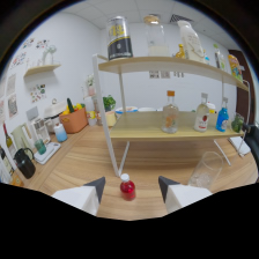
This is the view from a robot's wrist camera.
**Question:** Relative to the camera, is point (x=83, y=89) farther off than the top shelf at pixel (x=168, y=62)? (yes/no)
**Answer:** yes

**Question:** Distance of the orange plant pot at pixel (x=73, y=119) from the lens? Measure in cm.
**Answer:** 60 centimetres

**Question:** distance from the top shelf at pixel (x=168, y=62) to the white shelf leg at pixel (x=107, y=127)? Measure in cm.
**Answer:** 19 centimetres

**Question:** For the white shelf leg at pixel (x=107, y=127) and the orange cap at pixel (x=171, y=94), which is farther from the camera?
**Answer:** the white shelf leg

